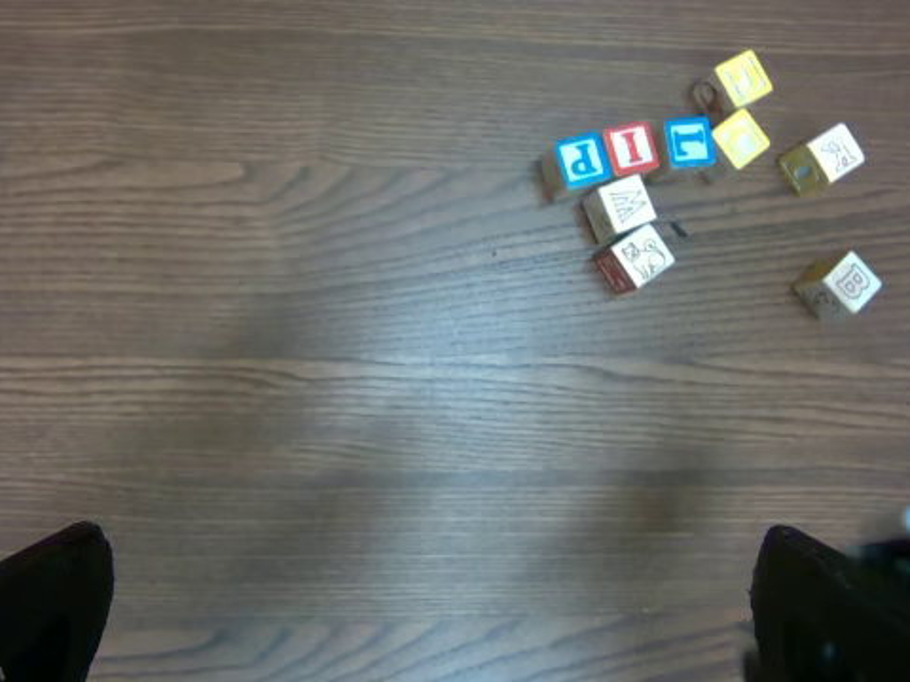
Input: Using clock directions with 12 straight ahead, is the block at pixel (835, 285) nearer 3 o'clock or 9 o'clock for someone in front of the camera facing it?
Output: 9 o'clock.
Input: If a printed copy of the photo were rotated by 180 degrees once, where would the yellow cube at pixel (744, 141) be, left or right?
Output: Left.
